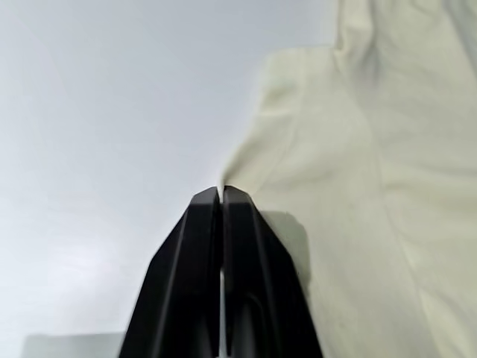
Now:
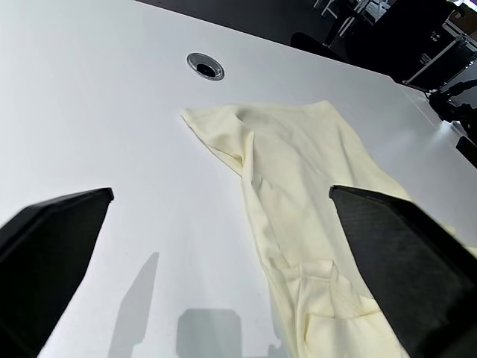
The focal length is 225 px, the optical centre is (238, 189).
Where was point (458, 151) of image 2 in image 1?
out of view
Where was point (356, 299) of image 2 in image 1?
out of view
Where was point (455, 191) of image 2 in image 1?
out of view
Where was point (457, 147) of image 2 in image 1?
out of view
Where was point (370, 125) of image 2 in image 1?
out of view
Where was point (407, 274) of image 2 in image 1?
on the gripper
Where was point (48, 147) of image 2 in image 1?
out of view
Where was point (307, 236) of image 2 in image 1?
[462, 74]
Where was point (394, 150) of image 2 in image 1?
out of view
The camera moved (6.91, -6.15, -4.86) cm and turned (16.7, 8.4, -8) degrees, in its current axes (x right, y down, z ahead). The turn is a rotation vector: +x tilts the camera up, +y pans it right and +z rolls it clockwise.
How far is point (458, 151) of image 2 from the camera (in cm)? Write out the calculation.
Same point in image 1: out of view, so can't triangulate
Depth by eye: about 66.3 cm
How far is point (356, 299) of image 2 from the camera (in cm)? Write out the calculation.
Same point in image 1: out of view, so can't triangulate
Depth by eye: about 22.9 cm
